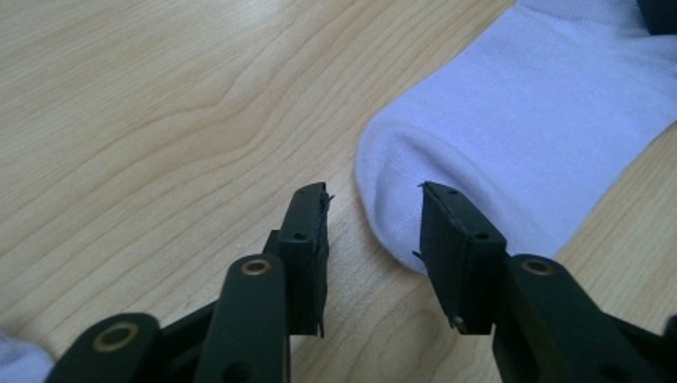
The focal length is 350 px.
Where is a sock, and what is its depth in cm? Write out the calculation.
Location: (522, 126)
Opposite edges: (461, 55), (586, 212)
Size in pixels = √((586 - 461)² + (212 - 55)²) = 201 px
True size ≈ 8.5 cm
Distance from the camera = focal length · true size / size in pixels = 350 · 8.5 / 201 = 14.8 cm
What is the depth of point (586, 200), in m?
0.129
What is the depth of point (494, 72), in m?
0.156
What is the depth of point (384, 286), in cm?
11.6
